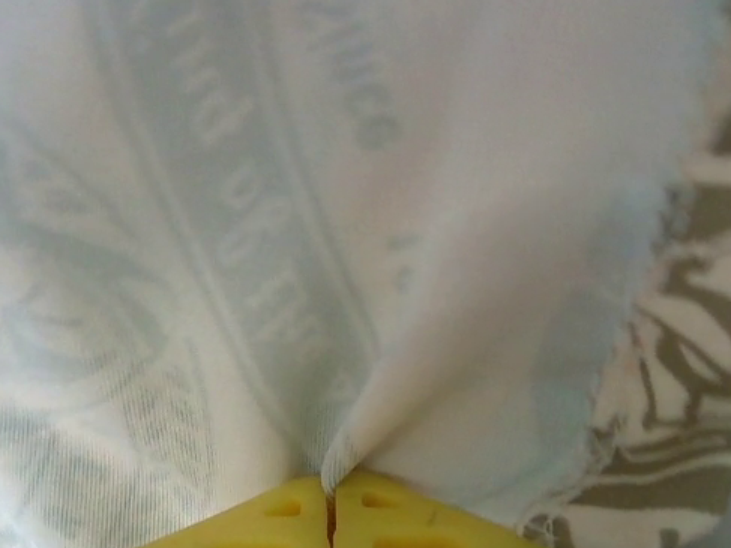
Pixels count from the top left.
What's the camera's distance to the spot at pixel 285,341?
Around 8.6 centimetres.
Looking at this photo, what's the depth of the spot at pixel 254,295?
Around 8.4 centimetres.
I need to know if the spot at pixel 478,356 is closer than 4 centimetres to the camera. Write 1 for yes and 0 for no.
0
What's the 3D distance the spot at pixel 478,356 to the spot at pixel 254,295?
Around 3.3 centimetres.
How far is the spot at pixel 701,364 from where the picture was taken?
Around 8.1 centimetres.
